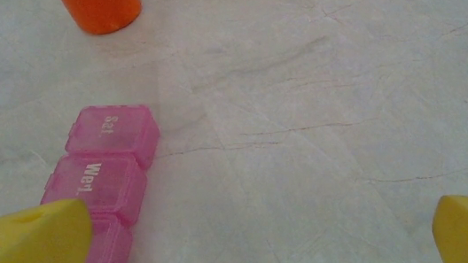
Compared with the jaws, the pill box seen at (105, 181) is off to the left.
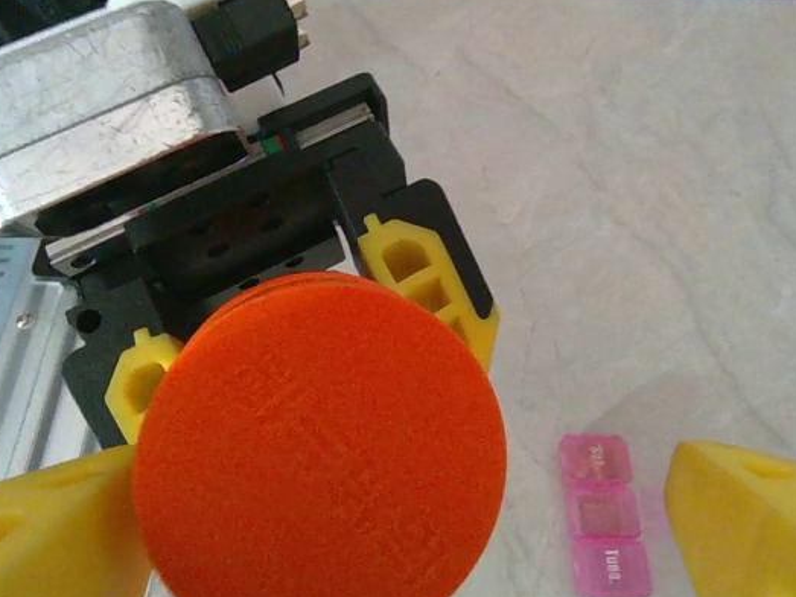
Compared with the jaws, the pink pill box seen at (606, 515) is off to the right.
